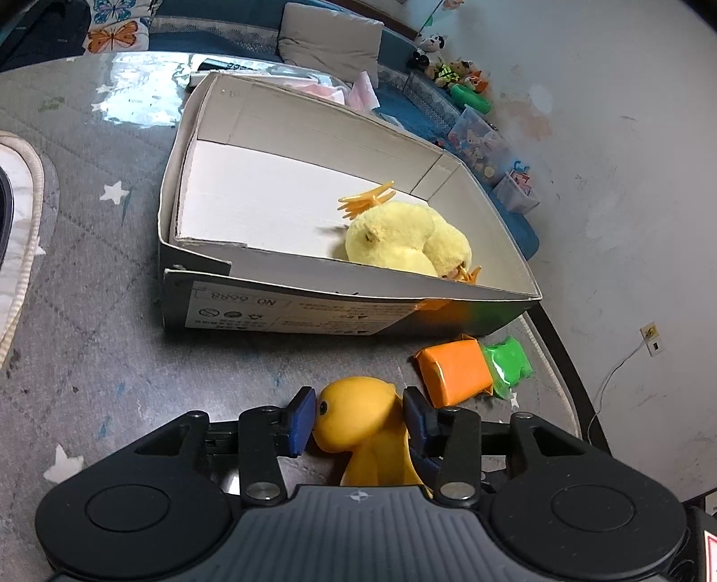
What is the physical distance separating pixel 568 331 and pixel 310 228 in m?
1.821

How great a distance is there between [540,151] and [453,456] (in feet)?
6.538

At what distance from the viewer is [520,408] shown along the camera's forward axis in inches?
11.56

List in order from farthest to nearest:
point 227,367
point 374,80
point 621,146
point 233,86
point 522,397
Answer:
point 374,80 → point 621,146 → point 522,397 → point 233,86 → point 227,367

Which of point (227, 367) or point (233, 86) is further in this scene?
point (233, 86)

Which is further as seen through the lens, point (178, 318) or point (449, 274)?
point (449, 274)

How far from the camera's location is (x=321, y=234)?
25.6 centimetres

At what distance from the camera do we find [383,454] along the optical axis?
13.0cm

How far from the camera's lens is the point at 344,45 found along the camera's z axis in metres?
1.363

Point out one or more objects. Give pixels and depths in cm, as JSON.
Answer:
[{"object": "cardboard box", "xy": [341, 309], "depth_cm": 16.5}, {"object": "grey star-patterned bench", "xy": [90, 314], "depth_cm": 13.8}]

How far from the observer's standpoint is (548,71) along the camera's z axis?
51.06 inches

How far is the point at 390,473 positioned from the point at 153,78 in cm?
44.8

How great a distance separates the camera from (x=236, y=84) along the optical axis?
7.95 inches

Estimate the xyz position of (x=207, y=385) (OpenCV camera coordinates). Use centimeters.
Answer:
(-8.0, 3.6, 16.0)

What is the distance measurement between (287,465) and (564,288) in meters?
1.864

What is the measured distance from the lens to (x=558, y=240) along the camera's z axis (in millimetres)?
1570

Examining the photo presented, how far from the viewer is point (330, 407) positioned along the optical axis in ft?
0.467

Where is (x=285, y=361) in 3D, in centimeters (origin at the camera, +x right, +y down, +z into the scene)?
(-4.4, 2.7, 19.1)
